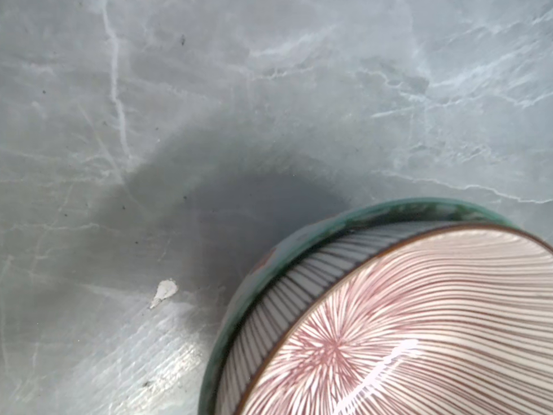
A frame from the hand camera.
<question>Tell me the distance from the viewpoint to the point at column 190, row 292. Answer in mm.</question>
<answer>152 mm</answer>
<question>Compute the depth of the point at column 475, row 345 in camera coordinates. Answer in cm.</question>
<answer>14.1 cm</answer>
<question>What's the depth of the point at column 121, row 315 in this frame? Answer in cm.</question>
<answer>14.4 cm</answer>
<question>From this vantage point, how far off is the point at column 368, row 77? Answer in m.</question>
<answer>0.166 m</answer>
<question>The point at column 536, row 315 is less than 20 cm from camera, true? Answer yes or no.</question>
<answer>yes</answer>
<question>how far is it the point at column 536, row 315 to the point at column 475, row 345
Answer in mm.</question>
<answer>21 mm</answer>
